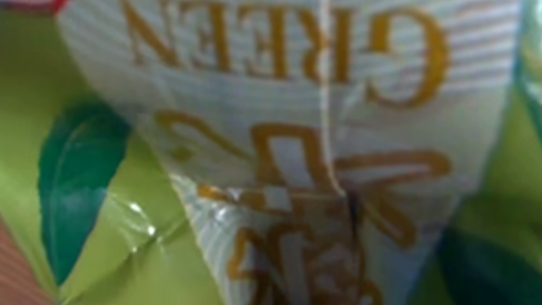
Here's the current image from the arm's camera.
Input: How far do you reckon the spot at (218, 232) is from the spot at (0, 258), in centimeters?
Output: 15 cm.
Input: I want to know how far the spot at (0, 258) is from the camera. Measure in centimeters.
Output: 19 cm.
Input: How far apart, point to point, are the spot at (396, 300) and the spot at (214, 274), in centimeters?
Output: 2 cm.
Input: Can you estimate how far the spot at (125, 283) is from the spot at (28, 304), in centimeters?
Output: 15 cm.
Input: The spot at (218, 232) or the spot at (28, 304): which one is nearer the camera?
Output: The spot at (218, 232).
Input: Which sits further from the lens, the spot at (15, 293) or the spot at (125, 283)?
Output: The spot at (15, 293).
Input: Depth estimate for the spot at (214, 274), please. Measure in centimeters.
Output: 6 cm.
